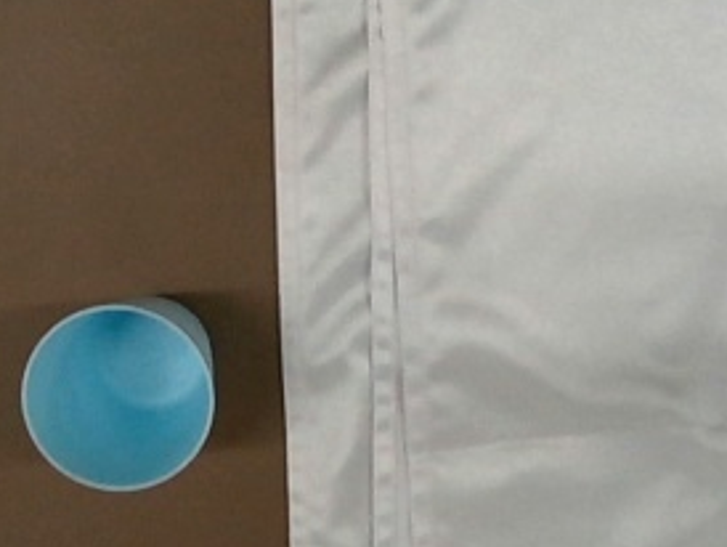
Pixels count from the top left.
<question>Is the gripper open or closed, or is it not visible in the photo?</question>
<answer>The gripper is not visible.</answer>
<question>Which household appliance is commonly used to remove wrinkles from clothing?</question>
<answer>An iron</answer>
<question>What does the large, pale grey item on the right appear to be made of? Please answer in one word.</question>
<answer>Fabric</answer>
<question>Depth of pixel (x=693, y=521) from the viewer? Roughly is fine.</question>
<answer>About 0.51 metres</answer>
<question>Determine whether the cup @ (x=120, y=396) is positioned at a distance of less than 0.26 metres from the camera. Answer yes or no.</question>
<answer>No</answer>
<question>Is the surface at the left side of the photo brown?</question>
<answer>Yes, it is.</answer>
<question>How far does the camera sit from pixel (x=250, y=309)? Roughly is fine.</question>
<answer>About 0.49 metres</answer>
